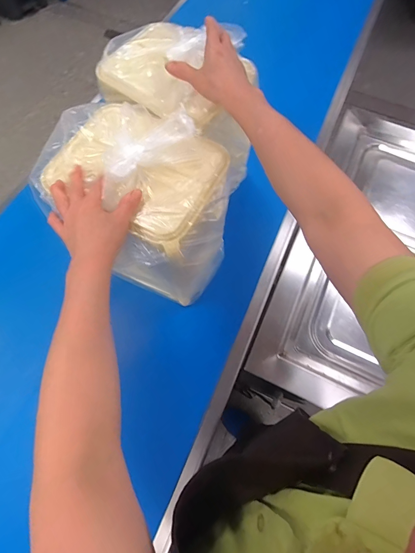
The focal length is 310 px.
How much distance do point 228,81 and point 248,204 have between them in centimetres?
36.4

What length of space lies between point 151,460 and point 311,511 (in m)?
0.34

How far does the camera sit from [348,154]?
88.1cm

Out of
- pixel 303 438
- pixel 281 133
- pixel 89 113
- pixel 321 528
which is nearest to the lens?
pixel 321 528

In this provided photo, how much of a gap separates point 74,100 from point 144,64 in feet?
5.44

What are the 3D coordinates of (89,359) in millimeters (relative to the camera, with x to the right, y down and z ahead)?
(-114, 80, 308)

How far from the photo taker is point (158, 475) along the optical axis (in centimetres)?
49.0

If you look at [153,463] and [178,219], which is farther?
[153,463]

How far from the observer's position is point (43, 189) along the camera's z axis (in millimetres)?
432

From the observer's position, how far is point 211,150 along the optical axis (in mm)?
452

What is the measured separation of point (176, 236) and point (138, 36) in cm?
43.3

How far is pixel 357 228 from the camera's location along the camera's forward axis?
0.33 metres

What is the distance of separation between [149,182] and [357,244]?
280mm

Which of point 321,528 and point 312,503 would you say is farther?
point 312,503

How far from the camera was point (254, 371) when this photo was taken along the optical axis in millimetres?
615

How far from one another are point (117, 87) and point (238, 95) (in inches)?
8.78

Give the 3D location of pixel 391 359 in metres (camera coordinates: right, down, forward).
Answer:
(0.147, 0.066, 0.256)

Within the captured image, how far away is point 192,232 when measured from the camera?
434mm

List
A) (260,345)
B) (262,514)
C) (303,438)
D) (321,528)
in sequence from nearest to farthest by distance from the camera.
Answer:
1. (321,528)
2. (262,514)
3. (303,438)
4. (260,345)

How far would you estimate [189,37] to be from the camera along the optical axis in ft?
1.77

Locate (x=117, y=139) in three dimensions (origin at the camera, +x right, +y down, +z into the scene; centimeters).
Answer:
(-12.9, -19.7, 44.0)

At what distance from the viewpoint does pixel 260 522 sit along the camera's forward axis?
0.26m

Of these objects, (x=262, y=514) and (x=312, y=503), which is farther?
(x=262, y=514)
